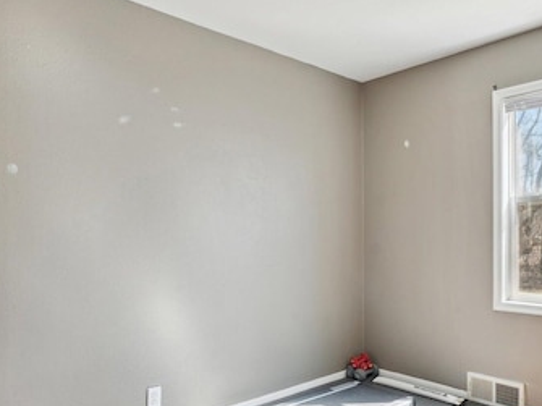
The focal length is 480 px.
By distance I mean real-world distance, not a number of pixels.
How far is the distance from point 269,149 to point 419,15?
51.0 inches

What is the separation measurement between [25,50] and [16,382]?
1572 mm

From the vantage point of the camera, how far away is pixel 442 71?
3410mm

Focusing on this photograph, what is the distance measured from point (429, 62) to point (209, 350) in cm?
254

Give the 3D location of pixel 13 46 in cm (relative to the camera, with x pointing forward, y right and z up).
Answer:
(258, -116, 71)

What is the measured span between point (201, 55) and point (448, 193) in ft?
6.13

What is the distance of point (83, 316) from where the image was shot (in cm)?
264

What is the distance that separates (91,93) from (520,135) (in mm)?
2540

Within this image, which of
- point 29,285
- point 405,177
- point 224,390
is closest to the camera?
point 29,285

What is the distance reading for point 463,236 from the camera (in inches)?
126

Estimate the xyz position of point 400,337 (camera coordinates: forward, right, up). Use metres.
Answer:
(3.57, 1.02, -1.05)

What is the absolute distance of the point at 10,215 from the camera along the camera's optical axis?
2501mm

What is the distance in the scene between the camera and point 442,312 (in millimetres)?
3286

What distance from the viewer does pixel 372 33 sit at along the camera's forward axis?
10.2 feet

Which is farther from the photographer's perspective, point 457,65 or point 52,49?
point 457,65

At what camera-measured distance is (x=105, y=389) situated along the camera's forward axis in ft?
8.75

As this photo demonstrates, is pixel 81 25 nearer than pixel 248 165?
Yes

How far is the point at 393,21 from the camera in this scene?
2.92 meters

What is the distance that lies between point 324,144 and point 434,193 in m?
0.93

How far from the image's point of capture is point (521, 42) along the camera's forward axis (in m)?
2.94

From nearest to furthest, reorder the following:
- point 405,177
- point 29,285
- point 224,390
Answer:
1. point 29,285
2. point 224,390
3. point 405,177

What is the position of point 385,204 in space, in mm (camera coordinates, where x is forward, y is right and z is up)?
(3769, 931, -15)

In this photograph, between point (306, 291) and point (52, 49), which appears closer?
point (52, 49)
